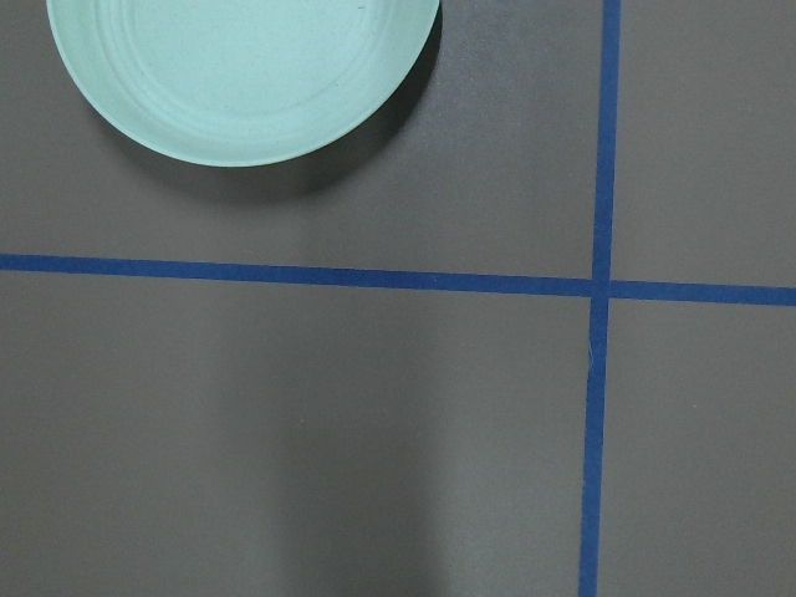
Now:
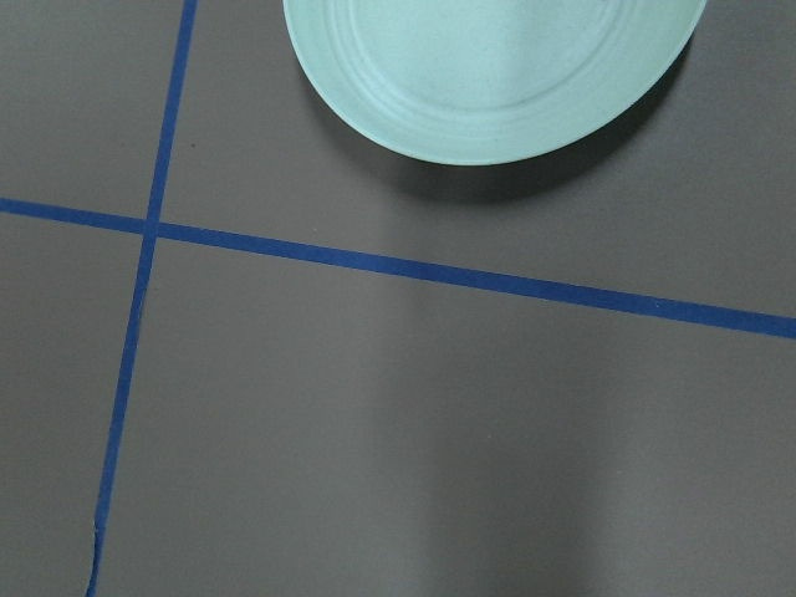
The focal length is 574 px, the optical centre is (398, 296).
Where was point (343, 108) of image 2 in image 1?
[121, 120]
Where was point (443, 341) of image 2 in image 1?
[251, 336]
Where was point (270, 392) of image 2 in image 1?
[85, 410]
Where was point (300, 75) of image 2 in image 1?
[82, 90]
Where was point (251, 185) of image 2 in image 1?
[43, 204]
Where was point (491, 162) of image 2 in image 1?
[268, 162]
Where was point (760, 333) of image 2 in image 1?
[523, 294]
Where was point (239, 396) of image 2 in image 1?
[53, 419]
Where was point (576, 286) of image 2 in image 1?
[366, 270]
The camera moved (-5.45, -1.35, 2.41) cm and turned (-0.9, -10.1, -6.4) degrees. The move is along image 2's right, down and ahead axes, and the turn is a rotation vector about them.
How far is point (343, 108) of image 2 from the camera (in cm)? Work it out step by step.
In image 1: (121, 120)
Lens distortion: small
Corrected for the turn = (121, 120) rotated by (0.9, 10.1, 6.4) degrees = (256, 99)
Shift in x = 256 - 343 = -87 px
Pixels from centre = 256 - 398 = -142 px
Depth = (focal length · move right - pixels from centre · move ahead) / shift = (574 · (-5.45) - (-142) · 2.41) / (-87) = (-3128.3 - (-342.22)) / (-87) = -2786.08 / (-87) = 32.0 cm
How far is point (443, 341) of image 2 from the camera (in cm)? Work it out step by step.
In image 1: (251, 336)
Lens distortion: small
Corrected for the turn = (251, 336) rotated by (0.9, 10.1, 6.4) degrees = (352, 315)
Shift in x = 352 - 443 = -91 px
Pixels from centre = 352 - 398 = -46 px
Depth = (focal length · move right - pixels from centre · move ahead) / shift = (574 · (-5.45) - (-46) · 2.41) / (-91) = (-3128.3 - (-110.86)) / (-91) = -3017.44 / (-91) = 33.2 cm
